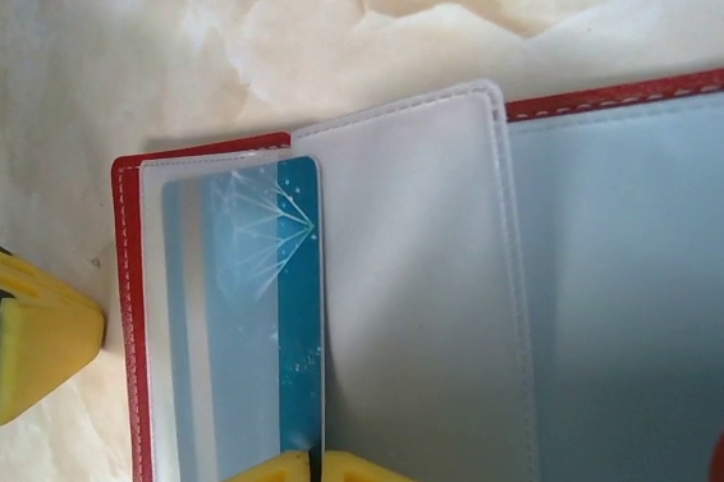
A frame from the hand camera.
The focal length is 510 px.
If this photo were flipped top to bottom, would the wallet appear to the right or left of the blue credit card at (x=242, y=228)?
right
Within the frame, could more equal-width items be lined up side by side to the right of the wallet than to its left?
no
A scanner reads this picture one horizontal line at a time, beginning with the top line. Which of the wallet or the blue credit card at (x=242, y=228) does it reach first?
the blue credit card
